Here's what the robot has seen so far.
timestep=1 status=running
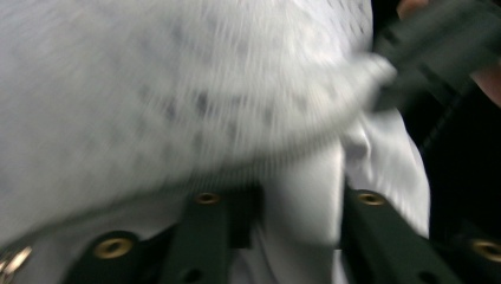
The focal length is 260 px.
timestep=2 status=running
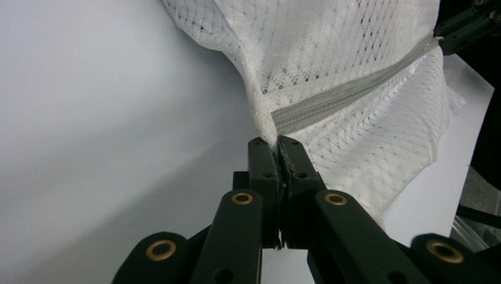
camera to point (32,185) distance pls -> 4.2 inches
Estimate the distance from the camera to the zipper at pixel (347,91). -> 7.6 inches
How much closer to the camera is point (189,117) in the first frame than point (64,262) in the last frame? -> 1.0 inches
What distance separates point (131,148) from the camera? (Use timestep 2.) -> 5.0 inches
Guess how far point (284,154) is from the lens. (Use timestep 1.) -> 2.8 inches
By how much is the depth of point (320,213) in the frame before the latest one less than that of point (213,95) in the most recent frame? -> 3.6 inches
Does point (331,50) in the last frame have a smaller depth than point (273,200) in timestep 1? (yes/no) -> no
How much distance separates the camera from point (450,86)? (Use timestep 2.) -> 12.0 inches
